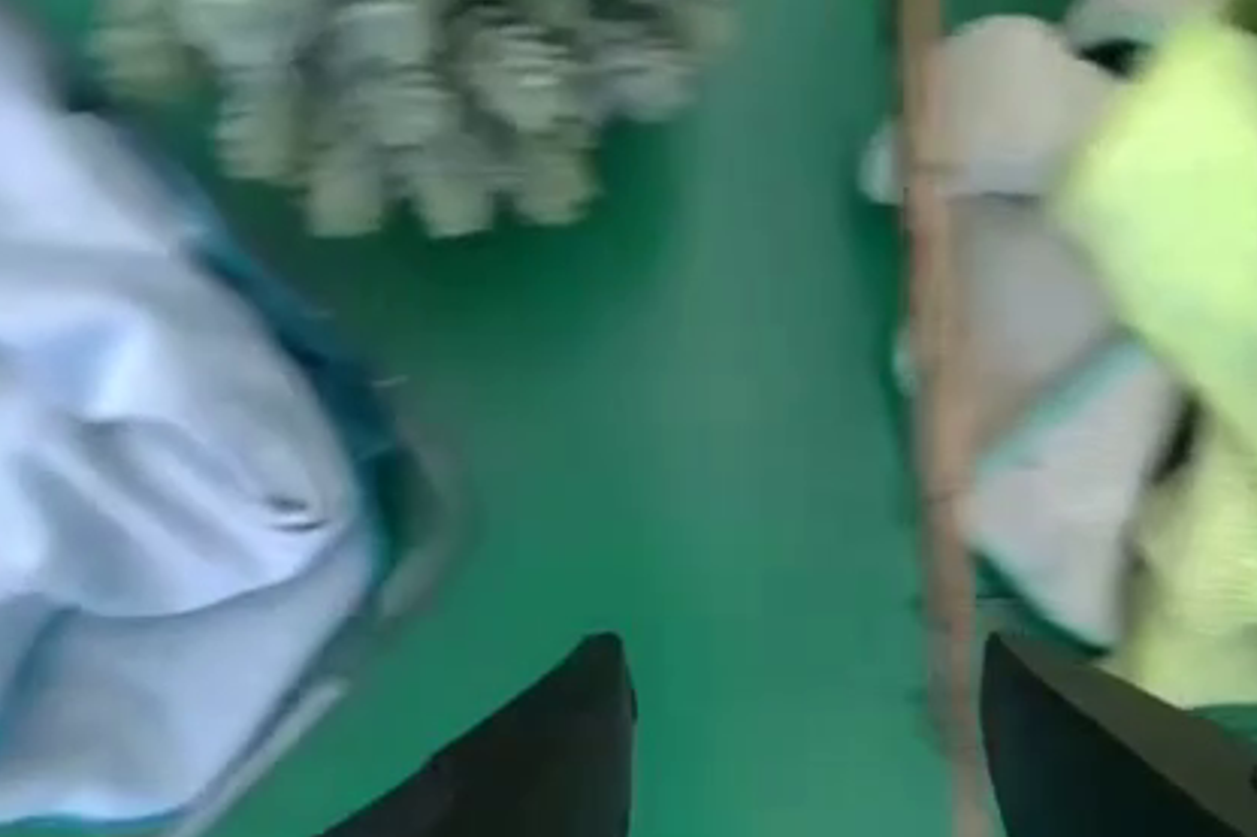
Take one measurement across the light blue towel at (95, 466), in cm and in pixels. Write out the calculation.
Real size ≈ 17.7 cm
Edges: (95, 110), (95, 829)
Size in pixels = 829 − 110 = 719 px
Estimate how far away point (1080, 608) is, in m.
0.272
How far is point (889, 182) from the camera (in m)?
0.281
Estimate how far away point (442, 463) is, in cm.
28.9
